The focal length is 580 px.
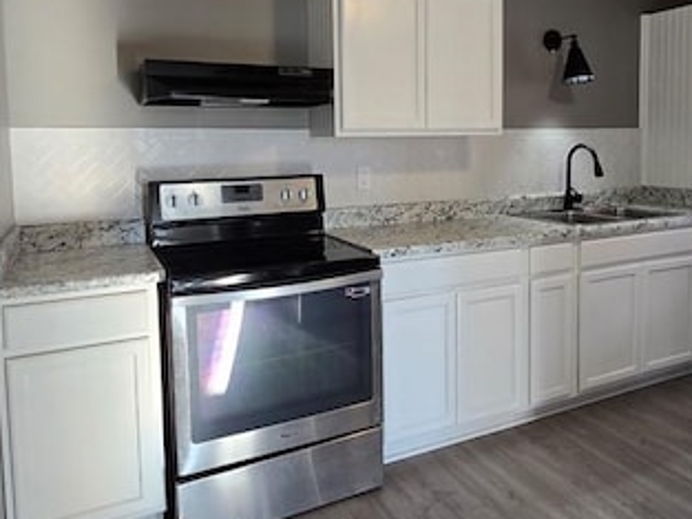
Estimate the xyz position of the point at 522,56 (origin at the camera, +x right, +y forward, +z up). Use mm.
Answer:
(1066, 3306, 1230)

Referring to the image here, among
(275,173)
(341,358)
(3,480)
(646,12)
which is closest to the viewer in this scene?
(3,480)

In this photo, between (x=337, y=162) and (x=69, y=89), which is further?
(x=337, y=162)

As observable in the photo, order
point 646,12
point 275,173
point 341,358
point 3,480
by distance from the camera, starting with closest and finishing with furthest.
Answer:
point 3,480, point 341,358, point 275,173, point 646,12

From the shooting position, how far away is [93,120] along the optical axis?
2418 mm

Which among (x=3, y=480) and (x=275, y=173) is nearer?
(x=3, y=480)

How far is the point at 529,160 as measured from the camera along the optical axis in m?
3.43

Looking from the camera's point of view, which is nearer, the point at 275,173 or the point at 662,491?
the point at 662,491

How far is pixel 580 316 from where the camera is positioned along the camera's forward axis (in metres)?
2.89

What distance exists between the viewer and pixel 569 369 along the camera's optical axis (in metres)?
2.91

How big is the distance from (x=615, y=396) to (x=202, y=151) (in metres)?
2.46

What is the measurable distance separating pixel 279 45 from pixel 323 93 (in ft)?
1.39

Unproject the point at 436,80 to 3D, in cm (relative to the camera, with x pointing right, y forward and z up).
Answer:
(44, 268, 87)

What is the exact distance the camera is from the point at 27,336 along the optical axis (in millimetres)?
1904

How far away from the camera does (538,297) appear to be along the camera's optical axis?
2754 mm

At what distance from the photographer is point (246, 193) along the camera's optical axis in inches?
101

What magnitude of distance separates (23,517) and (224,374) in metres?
0.74

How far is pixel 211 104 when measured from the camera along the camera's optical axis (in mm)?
2410

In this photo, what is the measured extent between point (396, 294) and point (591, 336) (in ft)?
3.84

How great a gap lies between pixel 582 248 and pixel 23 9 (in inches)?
105

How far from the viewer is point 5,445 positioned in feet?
6.38

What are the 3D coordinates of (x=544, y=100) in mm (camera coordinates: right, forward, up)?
(1229, 3420, 990)

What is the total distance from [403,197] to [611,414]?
149 centimetres
